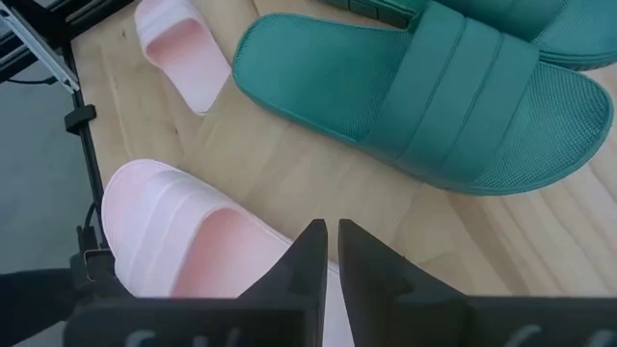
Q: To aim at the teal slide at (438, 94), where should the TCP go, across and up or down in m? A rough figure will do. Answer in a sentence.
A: The end effector points straight at the teal slide at (438, 94) after shifting 0.07 m right and 0.04 m up.
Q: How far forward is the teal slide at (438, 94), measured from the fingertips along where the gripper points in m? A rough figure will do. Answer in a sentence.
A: The axial distance from the jaws to the teal slide at (438, 94) is 0.09 m.
